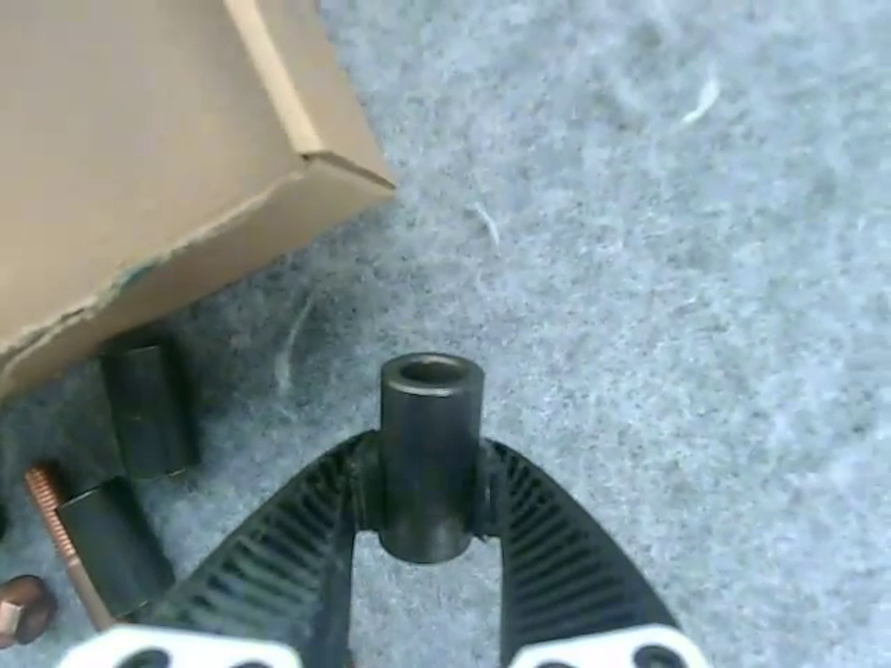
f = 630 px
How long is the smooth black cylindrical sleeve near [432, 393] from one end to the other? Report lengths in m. About 0.039 m, I think.
